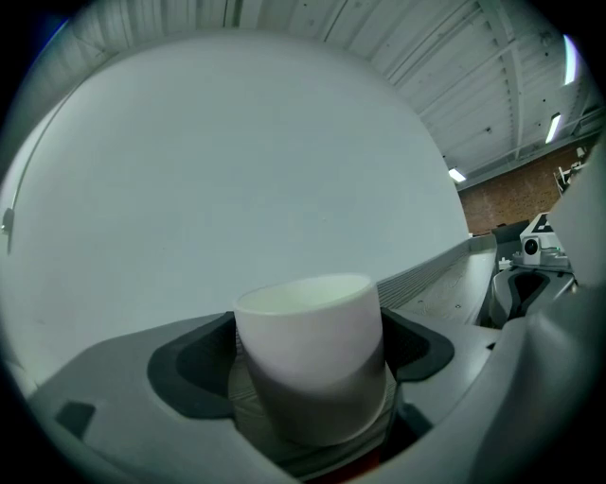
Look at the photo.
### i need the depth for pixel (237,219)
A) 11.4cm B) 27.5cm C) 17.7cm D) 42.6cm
C) 17.7cm

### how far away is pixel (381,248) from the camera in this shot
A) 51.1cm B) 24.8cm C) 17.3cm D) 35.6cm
B) 24.8cm

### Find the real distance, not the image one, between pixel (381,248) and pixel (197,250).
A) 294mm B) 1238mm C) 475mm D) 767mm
A) 294mm

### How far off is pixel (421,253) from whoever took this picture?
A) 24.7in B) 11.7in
B) 11.7in

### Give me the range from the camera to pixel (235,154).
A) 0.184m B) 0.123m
A) 0.184m

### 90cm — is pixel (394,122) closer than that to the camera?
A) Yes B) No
A) Yes

